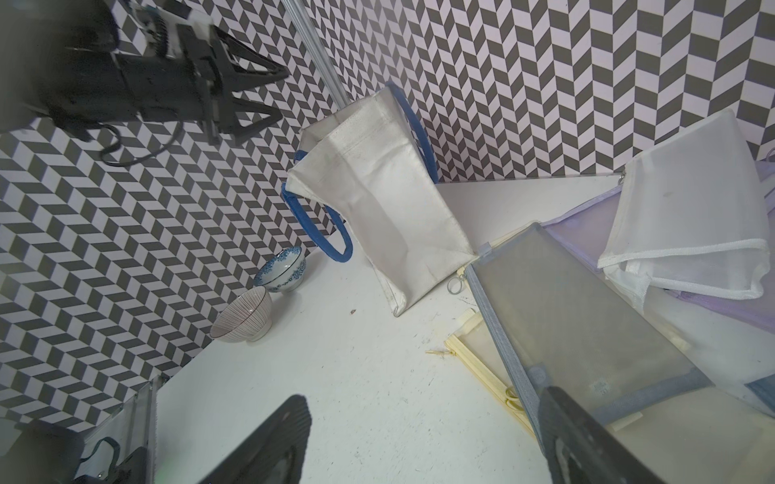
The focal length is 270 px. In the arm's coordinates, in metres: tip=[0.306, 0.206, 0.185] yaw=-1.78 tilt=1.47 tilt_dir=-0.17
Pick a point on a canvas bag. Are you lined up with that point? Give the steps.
Canvas bag: at (361, 170)
Spot straight below the gripper: below the picture
Error right in the picture ≈ -0.053 m
Error up in the picture ≈ 0.269 m
Picture right, in the arm's axes = (cos(yaw), sin(yaw)) = (cos(-1.78), sin(-1.78)) = (-0.208, -0.978)
Picture up, in the arm's axes = (-sin(yaw), cos(yaw)) = (0.978, -0.208)
Move = error right × picture right + error up × picture up = -0.053 × (-0.208, -0.978) + 0.269 × (0.978, -0.208) = (0.274, -0.004) m
Goal = tip + move = (0.306, 0.206) + (0.274, -0.004) = (0.580, 0.202) m
Distance to move = √(0.274² + (-0.004)²) = 0.274 m
Lined up (within 0.02 m)? 0.274 ≥ 0.02, so no
